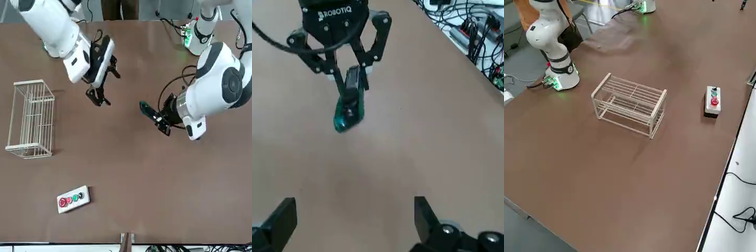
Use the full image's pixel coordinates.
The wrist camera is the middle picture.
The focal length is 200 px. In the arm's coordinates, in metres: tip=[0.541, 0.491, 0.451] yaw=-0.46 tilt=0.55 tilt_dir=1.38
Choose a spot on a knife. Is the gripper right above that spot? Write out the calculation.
Knife: pixel (347, 107)
Where the gripper would land: (392, 211)
Error right in the picture ≈ -0.029 m
Error up in the picture ≈ 0.117 m
Picture right, in the arm's axes = (cos(yaw), sin(yaw)) = (cos(-0.46), sin(-0.46)) = (0.896, -0.444)
Picture up, in the arm's axes = (-sin(yaw), cos(yaw)) = (0.444, 0.896)
Move = error right × picture right + error up × picture up = -0.029 × (0.896, -0.444) + 0.117 × (0.444, 0.896) = (0.026, 0.118) m
Target = tip + move = (0.541, 0.491) + (0.026, 0.118) = (0.567, 0.609) m
Distance to move = √(0.026² + 0.118²) = 0.121 m
Lined up (within 0.02 m)? 0.121 ≥ 0.02, so no
